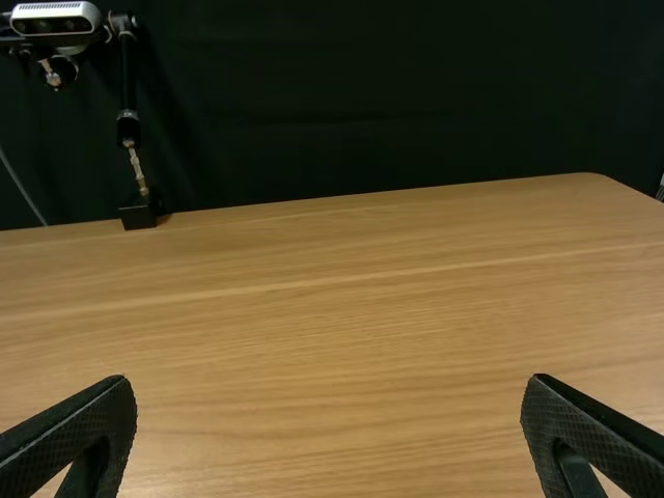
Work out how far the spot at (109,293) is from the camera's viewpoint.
17.2 in.
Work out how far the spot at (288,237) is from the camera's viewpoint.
20.4 in.
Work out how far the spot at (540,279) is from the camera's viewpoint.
15.6 in.
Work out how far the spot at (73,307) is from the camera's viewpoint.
16.4 in.
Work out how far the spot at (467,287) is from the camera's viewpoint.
15.5 in.
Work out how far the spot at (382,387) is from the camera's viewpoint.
11.6 in.
